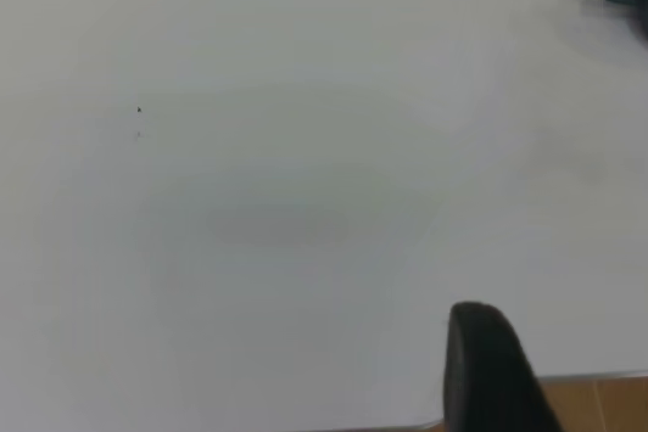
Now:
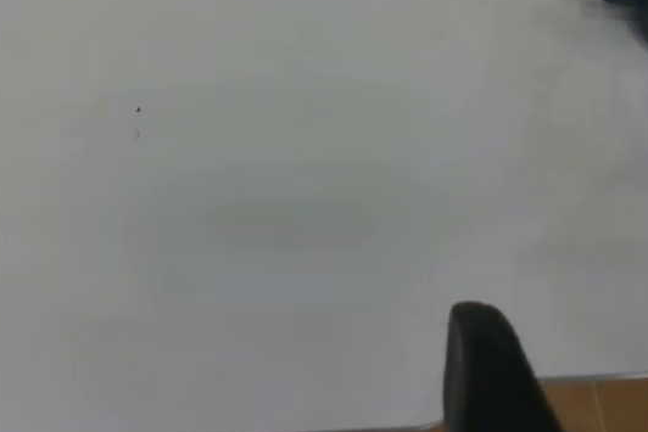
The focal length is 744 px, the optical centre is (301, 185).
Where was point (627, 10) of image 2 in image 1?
[628, 8]
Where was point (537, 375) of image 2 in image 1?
[537, 374]
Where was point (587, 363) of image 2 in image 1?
[587, 362]
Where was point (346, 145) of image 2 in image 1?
[345, 145]
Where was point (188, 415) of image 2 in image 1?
[187, 415]
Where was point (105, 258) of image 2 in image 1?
[104, 259]
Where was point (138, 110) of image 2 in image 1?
[138, 109]
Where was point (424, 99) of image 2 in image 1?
[423, 98]
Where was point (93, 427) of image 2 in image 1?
[92, 428]
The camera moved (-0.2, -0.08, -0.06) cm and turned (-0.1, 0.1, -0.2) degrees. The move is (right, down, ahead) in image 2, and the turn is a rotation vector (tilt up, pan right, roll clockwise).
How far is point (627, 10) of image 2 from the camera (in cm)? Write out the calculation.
Match in image 1: (628, 8)
Lens distortion: small
Without the rotation = (628, 8) rotated by (0.1, -0.1, 0.2) degrees = (627, 8)
Disparity in y = 8 − 10 = -2 px, too small to triangulate
Depth by eye ≈ 58.0 cm
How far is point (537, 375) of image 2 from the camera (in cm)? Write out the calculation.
Match in image 1: (537, 374)
Lens distortion: small
Without the rotation = (537, 374) rotated by (0.1, -0.1, 0.2) degrees = (535, 373)
Disparity in x = 535 − 537 = -2 px, too small to triangulate
Depth by eye ≈ 46.5 cm
